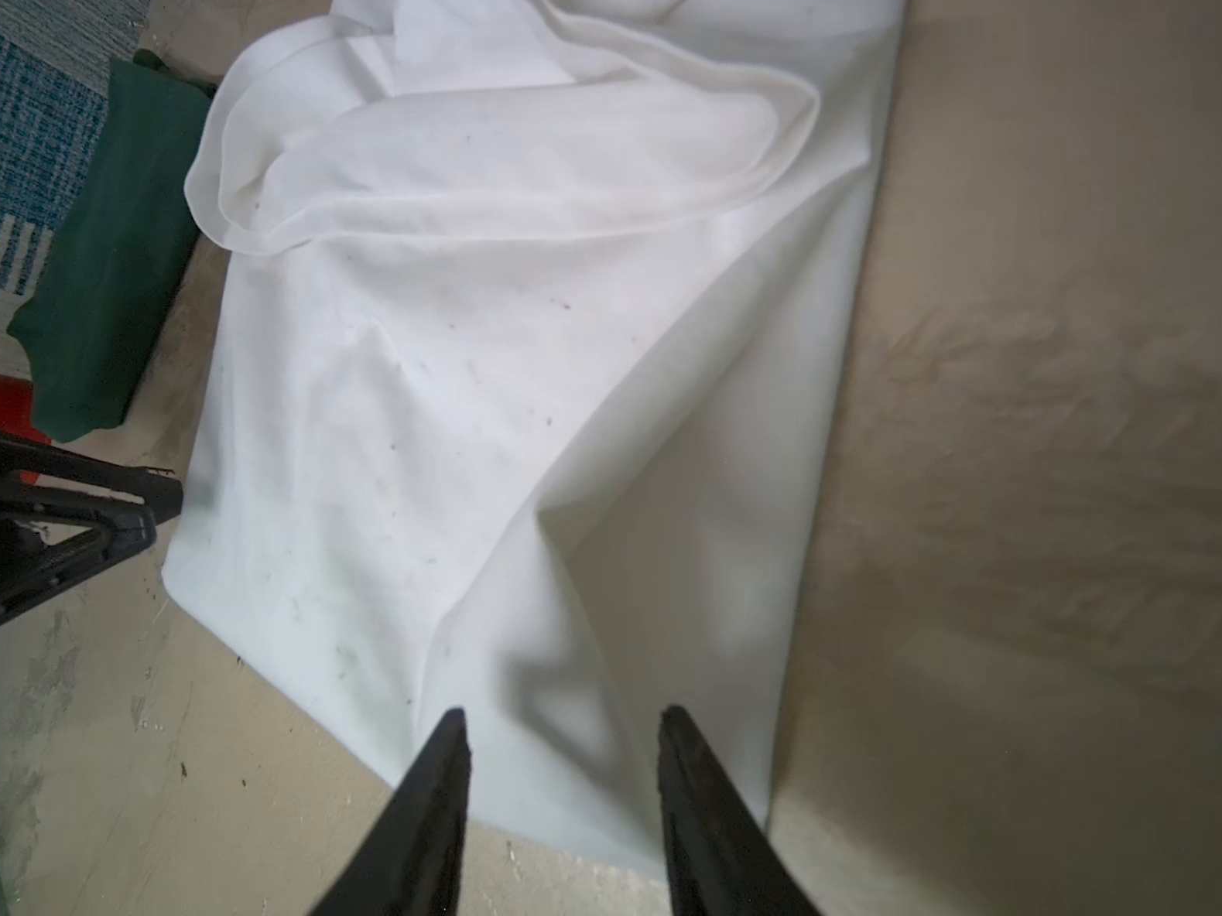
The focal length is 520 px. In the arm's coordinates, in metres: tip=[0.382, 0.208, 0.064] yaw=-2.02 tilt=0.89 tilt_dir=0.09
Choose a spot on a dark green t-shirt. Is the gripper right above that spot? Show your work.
Dark green t-shirt: pixel (111, 270)
Going straight down, the gripper lands at: (657, 700)
Error right in the picture ≈ -0.354 m
Error up in the picture ≈ 0.219 m
Picture right, in the arm's axes = (cos(yaw), sin(yaw)) = (cos(-2.02), sin(-2.02)) = (-0.434, -0.901)
Picture up, in the arm's axes = (-sin(yaw), cos(yaw)) = (0.901, -0.434)
Move = error right × picture right + error up × picture up = -0.354 × (-0.434, -0.901) + 0.219 × (0.901, -0.434) = (0.351, 0.224) m
Target = tip + move = (0.382, 0.208) + (0.351, 0.224) = (0.733, 0.432) m
Length of the move = √(0.351² + 0.224²) = 0.416 m
Lined up (within 0.02 m)? 0.416 ≥ 0.02, so no
